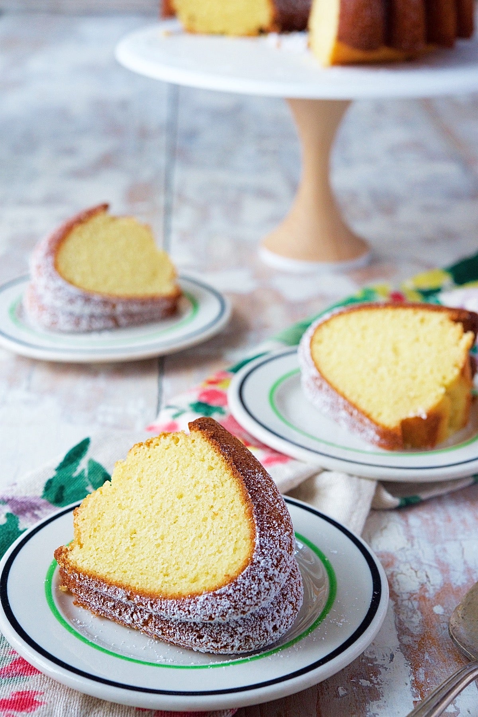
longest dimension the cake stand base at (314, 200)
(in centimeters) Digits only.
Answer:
14.3
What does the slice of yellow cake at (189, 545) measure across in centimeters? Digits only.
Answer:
9.0
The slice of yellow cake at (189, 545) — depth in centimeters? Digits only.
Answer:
53.5
